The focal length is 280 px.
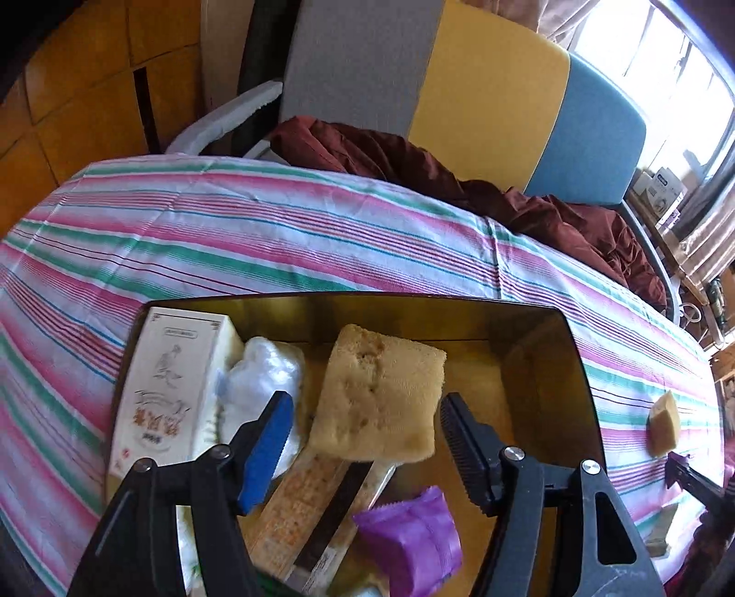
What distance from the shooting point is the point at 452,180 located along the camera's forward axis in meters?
0.323

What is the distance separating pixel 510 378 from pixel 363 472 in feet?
0.439

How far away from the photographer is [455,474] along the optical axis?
15.5 centimetres

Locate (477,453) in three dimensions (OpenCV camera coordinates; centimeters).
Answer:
(3.4, 4.0, 7.4)

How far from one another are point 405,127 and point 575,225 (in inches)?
19.75

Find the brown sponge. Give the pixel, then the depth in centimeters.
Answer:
(379, 395), 13.0 centimeters

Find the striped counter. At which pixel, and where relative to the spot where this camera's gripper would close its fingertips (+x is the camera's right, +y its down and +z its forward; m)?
[230,239], offset (-0.119, -0.107, 0.092)

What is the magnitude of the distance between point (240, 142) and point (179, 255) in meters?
0.740

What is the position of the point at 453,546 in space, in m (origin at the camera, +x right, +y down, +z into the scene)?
(0.045, 0.116, 0.105)

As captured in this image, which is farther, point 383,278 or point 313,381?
point 383,278

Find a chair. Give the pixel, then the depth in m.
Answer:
(483, 101), 0.520 m

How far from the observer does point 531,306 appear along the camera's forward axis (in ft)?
0.522

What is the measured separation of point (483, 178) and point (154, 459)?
34.71 inches

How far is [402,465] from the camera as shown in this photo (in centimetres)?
15.5

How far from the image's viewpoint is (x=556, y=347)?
0.166 meters

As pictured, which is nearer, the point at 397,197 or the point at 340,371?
the point at 340,371

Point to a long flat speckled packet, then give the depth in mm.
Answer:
[306, 510], 115 mm

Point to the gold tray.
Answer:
(542, 349)

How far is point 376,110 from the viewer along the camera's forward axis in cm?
60.0

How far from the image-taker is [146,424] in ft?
0.317

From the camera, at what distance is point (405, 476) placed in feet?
0.497

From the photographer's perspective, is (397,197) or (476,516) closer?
(476,516)
